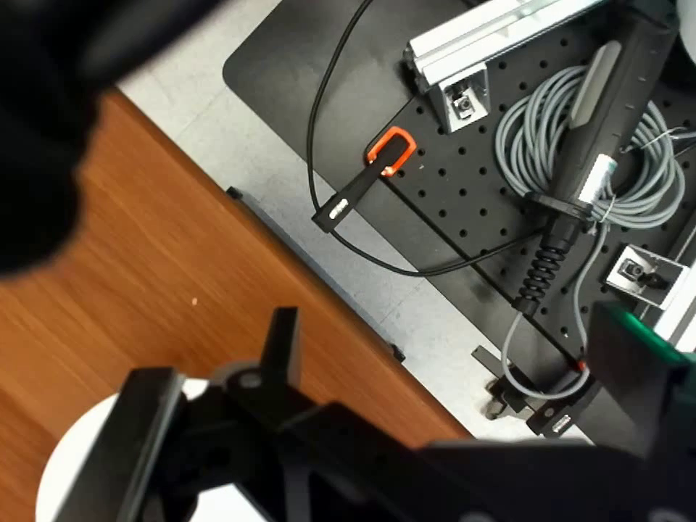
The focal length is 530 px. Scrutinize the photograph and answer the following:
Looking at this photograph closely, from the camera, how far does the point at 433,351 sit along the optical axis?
4.970 ft

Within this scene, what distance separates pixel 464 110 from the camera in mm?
488

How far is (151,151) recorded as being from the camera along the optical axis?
1.450ft

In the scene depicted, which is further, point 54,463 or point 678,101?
point 678,101

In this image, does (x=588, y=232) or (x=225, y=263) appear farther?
(x=588, y=232)

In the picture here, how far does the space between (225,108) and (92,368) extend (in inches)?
44.80

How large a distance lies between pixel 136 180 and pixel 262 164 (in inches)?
41.25

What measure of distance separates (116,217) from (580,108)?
0.40m

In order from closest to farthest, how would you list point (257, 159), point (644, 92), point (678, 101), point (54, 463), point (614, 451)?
1. point (614, 451)
2. point (54, 463)
3. point (644, 92)
4. point (678, 101)
5. point (257, 159)

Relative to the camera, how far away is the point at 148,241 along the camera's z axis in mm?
447

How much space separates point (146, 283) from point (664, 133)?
18.54 inches

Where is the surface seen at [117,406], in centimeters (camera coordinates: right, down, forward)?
(-4.4, 2.8, 10.3)

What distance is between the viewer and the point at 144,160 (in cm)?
44.2

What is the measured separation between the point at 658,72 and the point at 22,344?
0.57 m

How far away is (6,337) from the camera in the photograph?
44.8 cm

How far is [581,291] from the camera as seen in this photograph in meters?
0.51

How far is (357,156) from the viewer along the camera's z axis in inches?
19.90

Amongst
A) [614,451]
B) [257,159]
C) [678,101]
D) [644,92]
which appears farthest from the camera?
[257,159]

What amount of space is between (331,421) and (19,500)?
1.591ft

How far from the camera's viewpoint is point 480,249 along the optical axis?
506 millimetres

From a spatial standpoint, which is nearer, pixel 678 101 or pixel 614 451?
pixel 614 451

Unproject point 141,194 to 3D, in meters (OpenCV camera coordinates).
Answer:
(-0.171, -0.055, 0.444)

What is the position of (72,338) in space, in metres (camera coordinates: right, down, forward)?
(-0.230, 0.065, 0.449)
